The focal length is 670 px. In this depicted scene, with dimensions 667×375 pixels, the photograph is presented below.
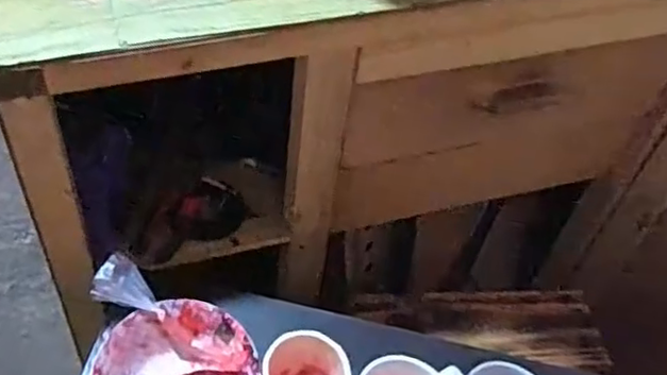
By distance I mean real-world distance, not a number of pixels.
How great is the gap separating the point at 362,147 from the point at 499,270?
467 millimetres

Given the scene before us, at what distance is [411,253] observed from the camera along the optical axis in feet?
3.385

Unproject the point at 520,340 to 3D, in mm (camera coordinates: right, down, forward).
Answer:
(221, 182, 893)

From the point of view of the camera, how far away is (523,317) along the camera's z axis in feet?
2.938

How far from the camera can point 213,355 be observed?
0.673 meters

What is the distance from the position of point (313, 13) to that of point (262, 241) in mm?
339

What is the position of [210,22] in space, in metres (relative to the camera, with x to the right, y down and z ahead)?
(-0.111, -0.148, 0.583)

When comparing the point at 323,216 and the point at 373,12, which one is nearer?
the point at 373,12

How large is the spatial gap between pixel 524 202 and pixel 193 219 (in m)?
0.552

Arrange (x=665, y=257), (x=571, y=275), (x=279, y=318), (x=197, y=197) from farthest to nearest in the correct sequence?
1. (x=571, y=275)
2. (x=665, y=257)
3. (x=197, y=197)
4. (x=279, y=318)

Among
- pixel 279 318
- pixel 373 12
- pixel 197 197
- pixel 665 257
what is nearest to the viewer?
pixel 373 12

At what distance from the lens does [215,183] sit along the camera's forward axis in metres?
0.832

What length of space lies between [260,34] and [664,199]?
0.640 m

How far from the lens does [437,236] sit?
104.8cm

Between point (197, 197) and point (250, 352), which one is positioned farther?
point (197, 197)

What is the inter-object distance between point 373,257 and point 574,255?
32.3 centimetres

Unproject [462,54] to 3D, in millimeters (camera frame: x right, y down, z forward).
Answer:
(130, -139, 714)

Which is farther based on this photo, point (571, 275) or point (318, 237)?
point (571, 275)

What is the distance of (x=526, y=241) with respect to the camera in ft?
3.748

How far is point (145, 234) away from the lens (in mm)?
812

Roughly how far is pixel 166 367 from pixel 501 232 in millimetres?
629

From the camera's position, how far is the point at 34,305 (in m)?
1.476

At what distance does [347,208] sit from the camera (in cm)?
85.0
